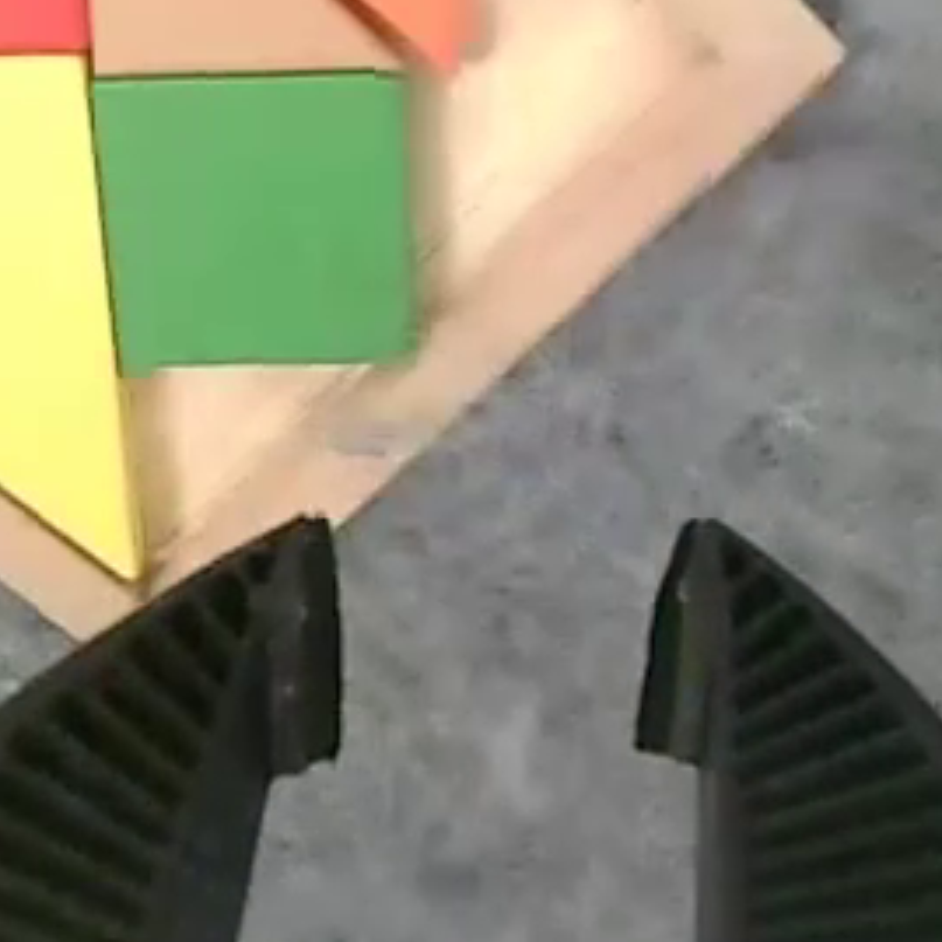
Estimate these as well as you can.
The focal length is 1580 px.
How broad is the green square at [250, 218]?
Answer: 3.5 cm.
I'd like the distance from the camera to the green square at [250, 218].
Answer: 18.4 cm.
